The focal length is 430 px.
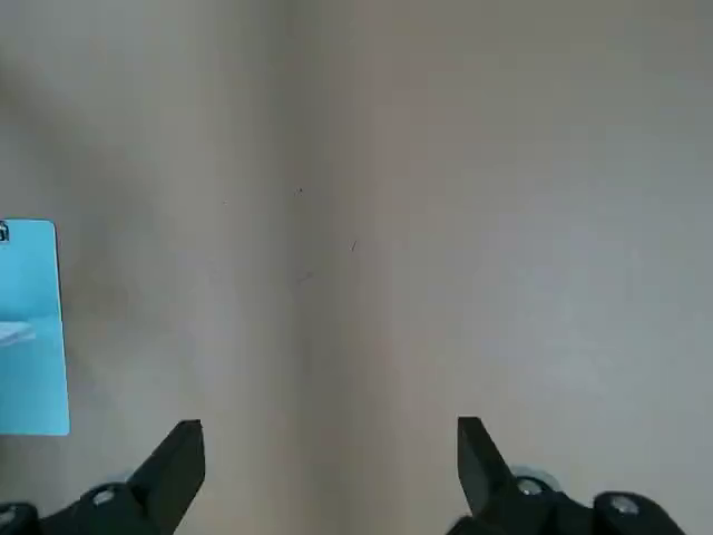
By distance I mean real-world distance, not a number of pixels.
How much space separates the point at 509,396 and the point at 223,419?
39.7cm

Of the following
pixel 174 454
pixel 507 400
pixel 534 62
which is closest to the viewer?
pixel 174 454

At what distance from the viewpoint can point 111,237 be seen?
0.575 meters

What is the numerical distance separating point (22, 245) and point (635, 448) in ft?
2.873

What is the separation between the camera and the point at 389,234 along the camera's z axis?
1.852 feet

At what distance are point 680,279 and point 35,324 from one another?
86.6 cm

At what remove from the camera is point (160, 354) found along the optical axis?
0.593 meters

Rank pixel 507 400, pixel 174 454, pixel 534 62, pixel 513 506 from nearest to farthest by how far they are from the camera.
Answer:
1. pixel 513 506
2. pixel 174 454
3. pixel 534 62
4. pixel 507 400

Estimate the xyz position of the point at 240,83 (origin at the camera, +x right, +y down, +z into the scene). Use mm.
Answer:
(-150, -237, 546)

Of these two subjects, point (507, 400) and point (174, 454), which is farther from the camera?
point (507, 400)

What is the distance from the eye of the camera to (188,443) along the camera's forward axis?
0.430ft

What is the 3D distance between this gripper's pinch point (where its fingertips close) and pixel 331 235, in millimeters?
424

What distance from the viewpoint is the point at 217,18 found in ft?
1.762

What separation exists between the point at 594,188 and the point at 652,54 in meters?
0.173

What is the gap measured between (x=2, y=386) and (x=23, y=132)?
1.151 ft

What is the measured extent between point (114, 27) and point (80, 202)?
22.7cm

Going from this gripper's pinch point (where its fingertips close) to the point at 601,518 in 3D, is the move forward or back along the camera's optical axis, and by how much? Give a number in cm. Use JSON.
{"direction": "back", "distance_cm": 6.5}

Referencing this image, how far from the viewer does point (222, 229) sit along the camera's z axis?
0.569 metres

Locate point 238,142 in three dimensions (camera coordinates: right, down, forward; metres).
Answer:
(-0.153, -0.164, 0.555)

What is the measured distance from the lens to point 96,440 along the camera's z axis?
2.004 ft

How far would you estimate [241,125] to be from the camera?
552 mm

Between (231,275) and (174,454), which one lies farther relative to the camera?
(231,275)

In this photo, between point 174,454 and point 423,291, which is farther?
point 423,291

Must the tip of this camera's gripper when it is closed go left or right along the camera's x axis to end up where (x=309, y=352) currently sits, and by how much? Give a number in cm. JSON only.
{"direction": "left", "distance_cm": 5.8}

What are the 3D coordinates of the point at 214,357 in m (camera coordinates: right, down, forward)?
(-0.197, 0.120, 0.591)

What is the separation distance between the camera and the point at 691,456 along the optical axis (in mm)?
585

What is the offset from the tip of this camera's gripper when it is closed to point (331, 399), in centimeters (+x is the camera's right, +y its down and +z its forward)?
(-2.8, 12.4, 43.7)
